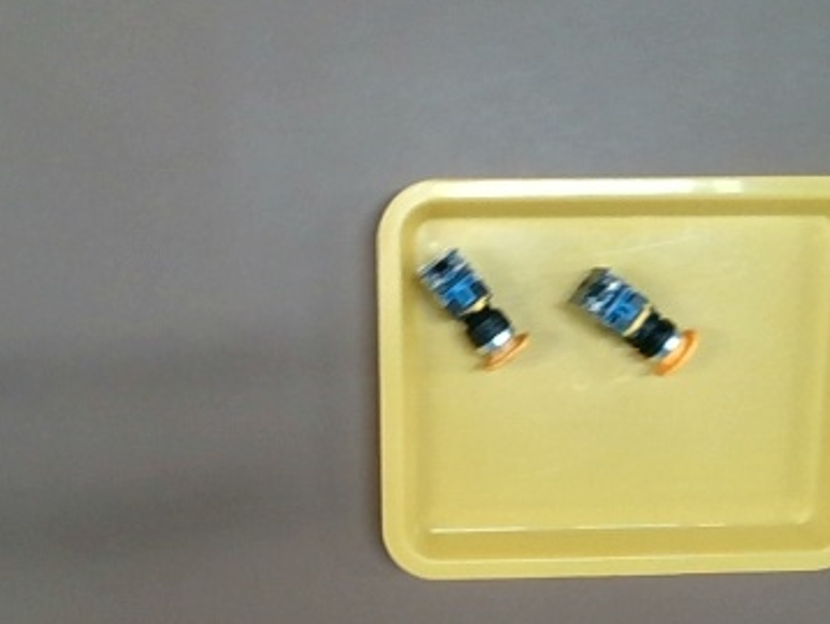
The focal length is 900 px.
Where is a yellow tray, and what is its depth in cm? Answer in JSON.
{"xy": [566, 462], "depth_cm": 62.4}
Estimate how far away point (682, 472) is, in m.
0.627
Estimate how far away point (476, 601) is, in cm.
64.2
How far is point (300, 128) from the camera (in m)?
0.580
